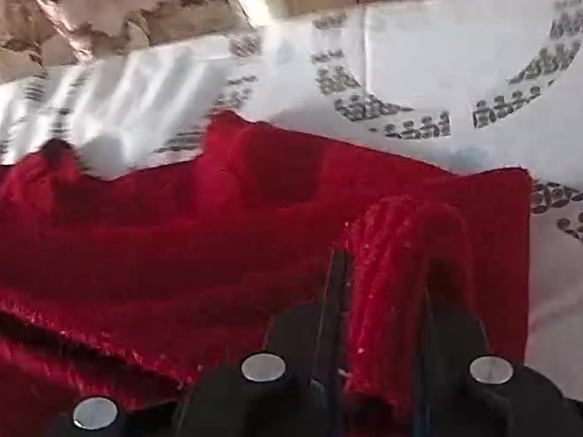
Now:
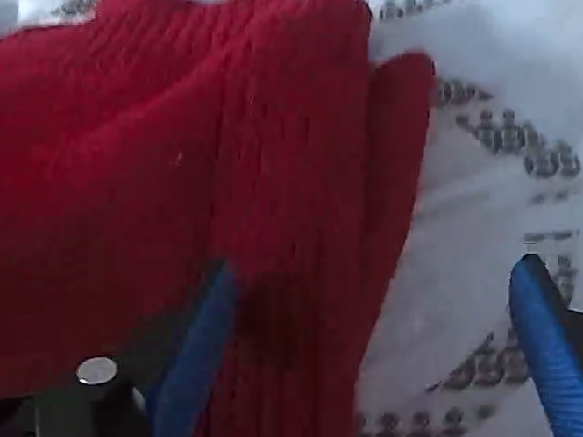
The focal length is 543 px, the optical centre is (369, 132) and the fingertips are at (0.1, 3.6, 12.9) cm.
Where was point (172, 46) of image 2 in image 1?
[288, 188]
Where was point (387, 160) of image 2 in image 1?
[499, 283]
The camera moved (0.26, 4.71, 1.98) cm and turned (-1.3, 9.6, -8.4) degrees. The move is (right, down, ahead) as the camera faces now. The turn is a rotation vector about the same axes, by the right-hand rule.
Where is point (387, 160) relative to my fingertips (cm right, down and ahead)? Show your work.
In image 1: (499, 283)
Lens distortion: too large to triangulate
Depth by eye ≈ 17.3 cm
Right of the camera = (x − centre x) × depth ÷ focal length = (387 − 369) × 17.3 ÷ 543 = 0.6 cm
Down from the camera = (y − centre y) × depth ÷ focal length = (160 − 132) × 17.3 ÷ 543 = 0.9 cm
From the fingertips = (right, down, depth) − fingertips = (0.6, 0.9, 17.3) − (0.1, 3.6, 12.9) = (0.5, -2.7, 4.4) cm
Would closing now pinch that exact spot? no
